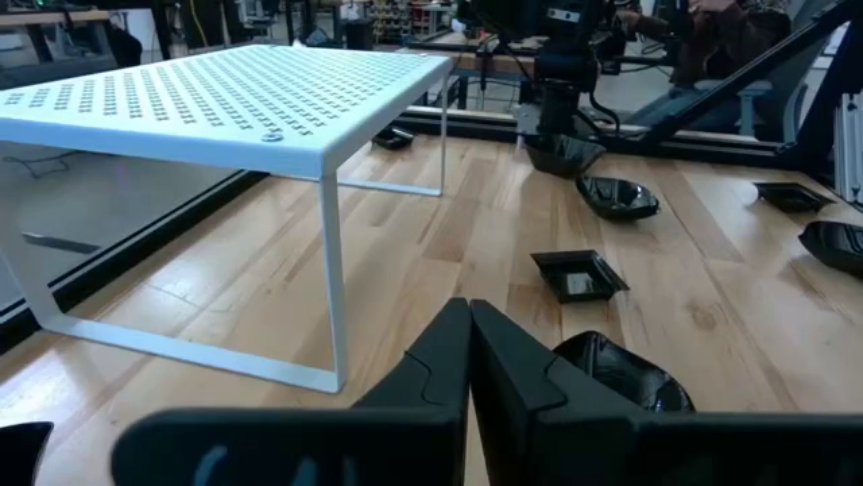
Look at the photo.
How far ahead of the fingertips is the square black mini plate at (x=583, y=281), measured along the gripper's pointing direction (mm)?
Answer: 234mm
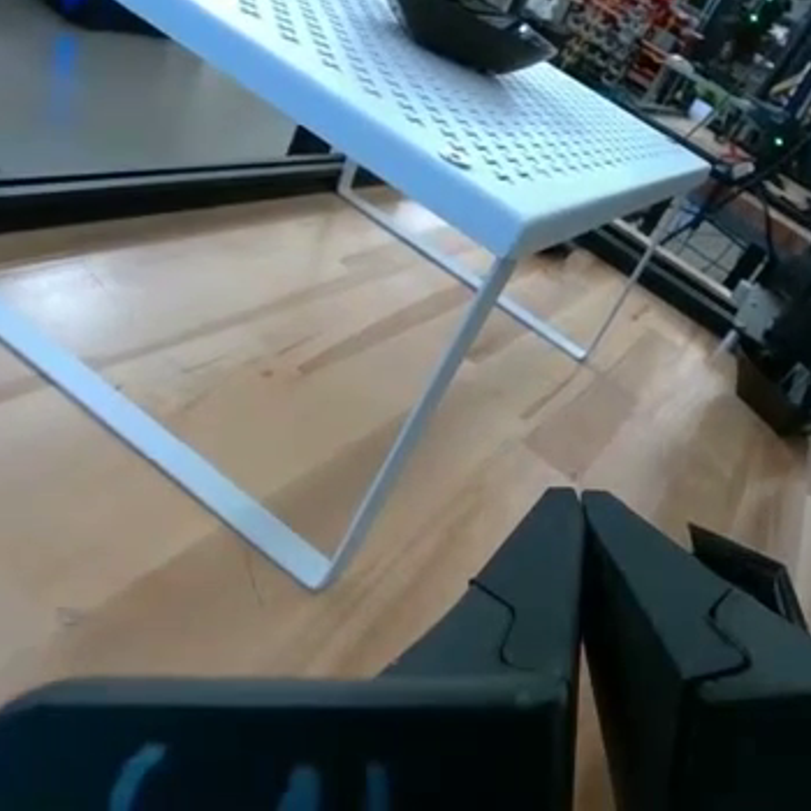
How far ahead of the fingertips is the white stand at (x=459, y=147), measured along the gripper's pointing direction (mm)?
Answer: 128mm
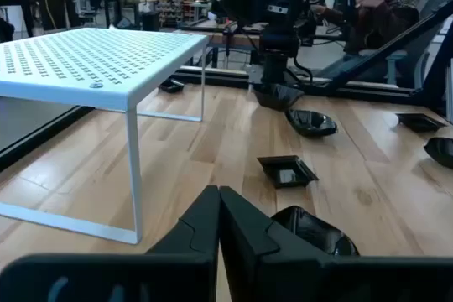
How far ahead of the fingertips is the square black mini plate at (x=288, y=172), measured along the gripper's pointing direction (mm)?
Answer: 238mm
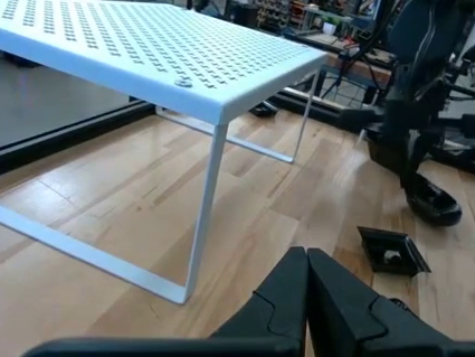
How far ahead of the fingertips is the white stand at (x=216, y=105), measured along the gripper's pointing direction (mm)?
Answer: 94mm
